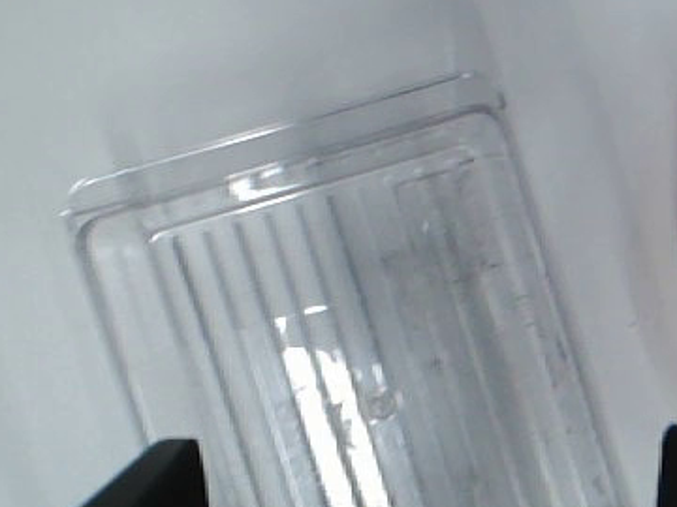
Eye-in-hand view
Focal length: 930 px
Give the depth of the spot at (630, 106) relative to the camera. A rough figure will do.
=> approximately 12 in
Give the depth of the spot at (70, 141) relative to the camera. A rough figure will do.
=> approximately 13 in
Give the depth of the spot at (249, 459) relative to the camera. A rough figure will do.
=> approximately 13 in
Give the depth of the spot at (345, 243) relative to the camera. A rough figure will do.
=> approximately 13 in
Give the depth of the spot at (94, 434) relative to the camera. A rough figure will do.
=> approximately 13 in
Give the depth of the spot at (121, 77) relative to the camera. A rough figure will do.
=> approximately 13 in
